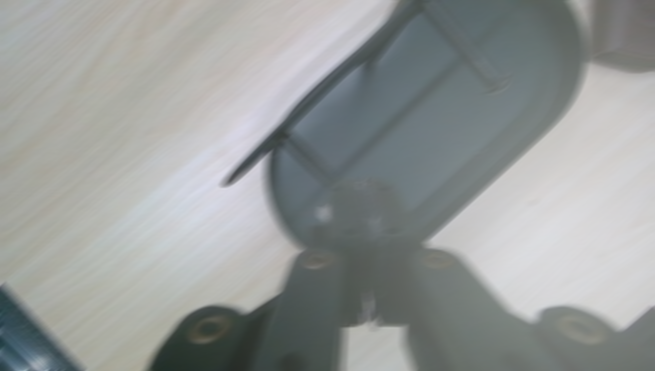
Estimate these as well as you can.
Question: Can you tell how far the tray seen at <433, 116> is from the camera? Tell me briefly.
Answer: The depth is 295 mm.

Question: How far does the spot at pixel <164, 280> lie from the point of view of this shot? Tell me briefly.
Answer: Depth: 294 mm.

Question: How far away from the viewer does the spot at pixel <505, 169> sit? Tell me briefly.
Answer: It's roughly 299 mm from the lens.

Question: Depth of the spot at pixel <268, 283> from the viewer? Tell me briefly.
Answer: About 297 mm.

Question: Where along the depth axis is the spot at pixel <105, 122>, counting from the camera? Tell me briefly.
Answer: 286 mm.

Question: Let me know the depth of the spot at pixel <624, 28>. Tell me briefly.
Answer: Roughly 274 mm.

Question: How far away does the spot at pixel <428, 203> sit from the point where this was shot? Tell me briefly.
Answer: Roughly 300 mm from the viewpoint.

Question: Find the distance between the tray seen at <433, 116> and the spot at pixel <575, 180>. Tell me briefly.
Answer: About 146 mm apart.

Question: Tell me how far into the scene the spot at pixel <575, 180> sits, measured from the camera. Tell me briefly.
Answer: About 305 mm from the camera.

